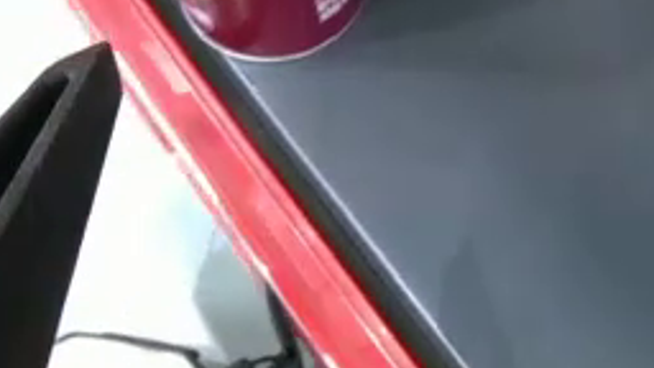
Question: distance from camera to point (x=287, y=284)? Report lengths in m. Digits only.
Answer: 0.260

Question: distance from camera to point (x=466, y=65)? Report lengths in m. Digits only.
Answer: 0.265

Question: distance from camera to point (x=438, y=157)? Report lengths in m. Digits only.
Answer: 0.255

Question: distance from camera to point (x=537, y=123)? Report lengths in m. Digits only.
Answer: 0.255

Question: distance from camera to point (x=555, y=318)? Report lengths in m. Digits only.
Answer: 0.234

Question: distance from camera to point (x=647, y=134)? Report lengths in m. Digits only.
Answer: 0.250

